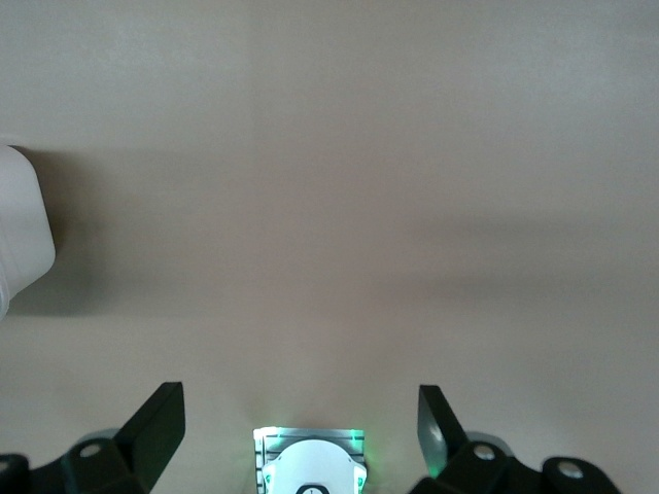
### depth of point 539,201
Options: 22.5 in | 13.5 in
22.5 in

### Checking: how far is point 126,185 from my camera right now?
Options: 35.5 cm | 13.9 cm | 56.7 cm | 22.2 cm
56.7 cm

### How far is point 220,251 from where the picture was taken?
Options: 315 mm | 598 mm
598 mm

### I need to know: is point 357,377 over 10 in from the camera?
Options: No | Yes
Yes

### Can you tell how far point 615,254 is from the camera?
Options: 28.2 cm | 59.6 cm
59.6 cm

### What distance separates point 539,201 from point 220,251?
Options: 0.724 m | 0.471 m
0.471 m

